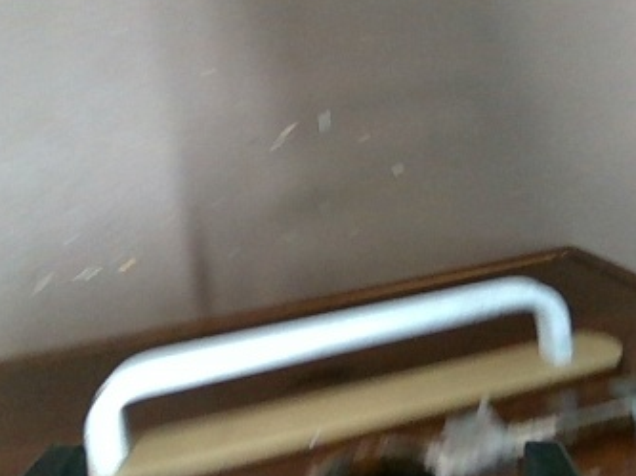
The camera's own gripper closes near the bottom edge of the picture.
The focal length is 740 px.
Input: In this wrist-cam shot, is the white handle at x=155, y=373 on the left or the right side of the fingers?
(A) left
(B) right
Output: (A)
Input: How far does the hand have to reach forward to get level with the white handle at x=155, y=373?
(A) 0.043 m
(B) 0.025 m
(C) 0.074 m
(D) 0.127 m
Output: (C)
